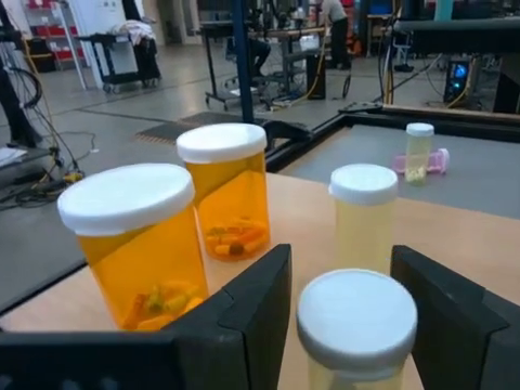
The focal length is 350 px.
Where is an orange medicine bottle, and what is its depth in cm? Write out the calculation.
Pixel: (126, 209)
Endpoints: (91, 269), (194, 216)
Size in pixels = √((194 - 91)² + (269 - 216)²) = 116 px
True size ≈ 4.1 cm
Depth = focal length × true size / size in pixels = 350 × 4.1 / 116 = 12.4 cm
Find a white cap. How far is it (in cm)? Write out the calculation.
Pixel: (219, 142)
Endpoints: (178, 149), (266, 136)
Size in pixels = √((266 - 178)² + (149 - 136)²) = 89 px
True size ≈ 4.4 cm
Depth = focal length × true size / size in pixels = 350 × 4.4 / 89 = 17.3 cm
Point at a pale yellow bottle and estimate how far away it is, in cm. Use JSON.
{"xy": [364, 182], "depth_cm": 13.8}
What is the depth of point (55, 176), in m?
2.637
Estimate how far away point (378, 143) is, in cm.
49.1
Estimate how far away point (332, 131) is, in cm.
54.5
